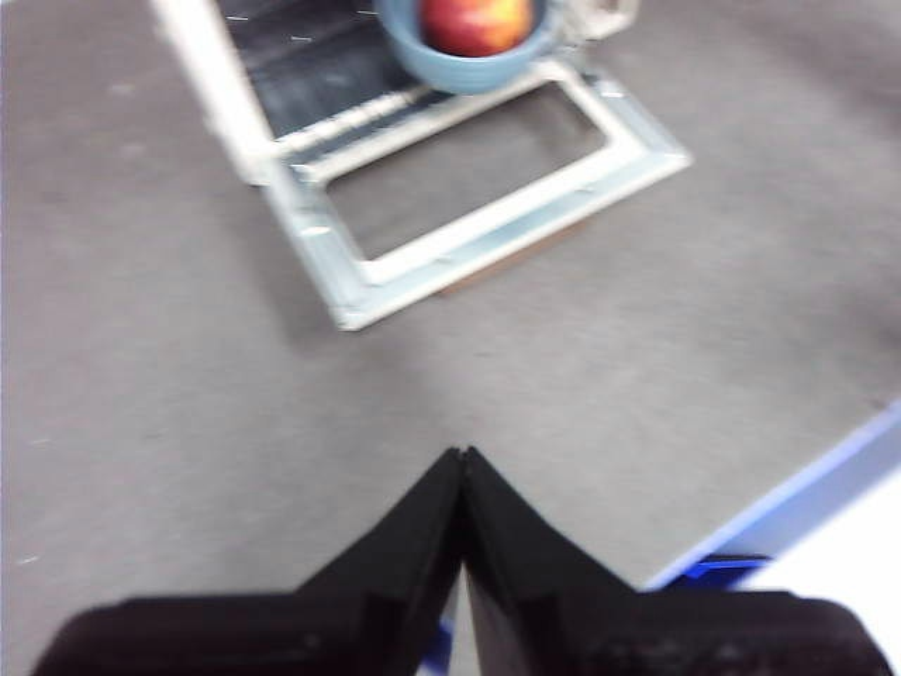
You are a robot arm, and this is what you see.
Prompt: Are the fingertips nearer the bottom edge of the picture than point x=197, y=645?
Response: No.

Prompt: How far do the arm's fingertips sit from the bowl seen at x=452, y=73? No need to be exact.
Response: Approximately 0.40 m.

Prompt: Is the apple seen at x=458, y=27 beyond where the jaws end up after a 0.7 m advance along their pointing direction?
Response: No.

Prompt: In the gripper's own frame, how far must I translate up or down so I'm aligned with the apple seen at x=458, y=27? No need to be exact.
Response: 0.12 m up.

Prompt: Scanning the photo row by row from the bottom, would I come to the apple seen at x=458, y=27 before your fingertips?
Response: No.

